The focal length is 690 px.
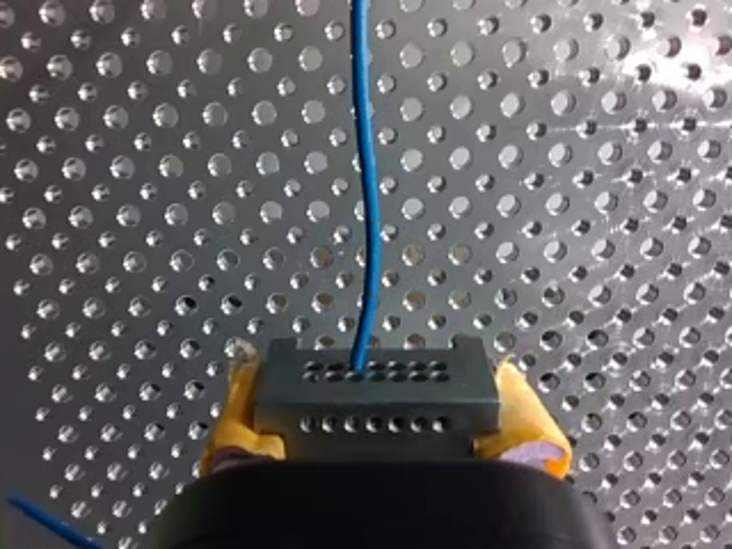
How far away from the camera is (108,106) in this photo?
0.281 metres

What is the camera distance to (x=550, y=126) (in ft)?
0.924

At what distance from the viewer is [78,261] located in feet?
0.975

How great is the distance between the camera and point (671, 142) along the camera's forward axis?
0.283 m

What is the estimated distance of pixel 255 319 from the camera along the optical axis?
11.94 inches

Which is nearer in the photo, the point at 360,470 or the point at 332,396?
the point at 360,470

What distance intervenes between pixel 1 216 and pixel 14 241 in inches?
0.46

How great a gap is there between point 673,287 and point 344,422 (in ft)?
0.752

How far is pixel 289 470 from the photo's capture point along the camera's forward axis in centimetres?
8.7

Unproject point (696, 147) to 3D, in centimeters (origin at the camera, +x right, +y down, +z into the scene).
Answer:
(13.5, -5.2, 28.4)

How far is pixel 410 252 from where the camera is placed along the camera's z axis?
0.298 metres

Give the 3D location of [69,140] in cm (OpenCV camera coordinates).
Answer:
(-12.1, -5.5, 28.4)

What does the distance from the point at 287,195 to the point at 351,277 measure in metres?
0.045

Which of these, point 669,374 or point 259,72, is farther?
point 669,374

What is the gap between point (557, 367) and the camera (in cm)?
30.8

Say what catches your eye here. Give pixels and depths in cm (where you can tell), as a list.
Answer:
- grey connector [374,396]: 11.5 cm
- blue cable [367,172]

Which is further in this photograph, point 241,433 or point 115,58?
point 115,58

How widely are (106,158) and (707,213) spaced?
25.1 centimetres
